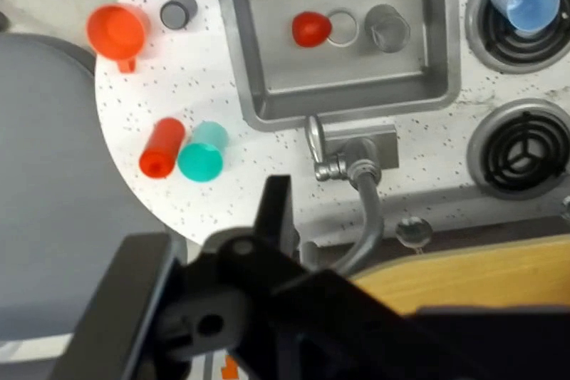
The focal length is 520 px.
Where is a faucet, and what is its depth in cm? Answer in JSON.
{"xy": [349, 165], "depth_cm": 54.5}
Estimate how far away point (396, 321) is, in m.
0.085
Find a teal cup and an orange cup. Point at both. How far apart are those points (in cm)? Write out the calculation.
Teal cup: pixel (200, 160), depth ≈ 53.3 cm
Orange cup: pixel (117, 26), depth ≈ 52.5 cm
Gap in the image plane ≈ 15.7 cm
Depth gap = 53.3 - 52.5 = 0.8 cm
Straight-line distance = √(gap in the image plane² + depth gap²) = √(15.7² + 0.8²) = 15.7 cm
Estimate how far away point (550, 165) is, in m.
0.602
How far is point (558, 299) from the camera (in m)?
0.390
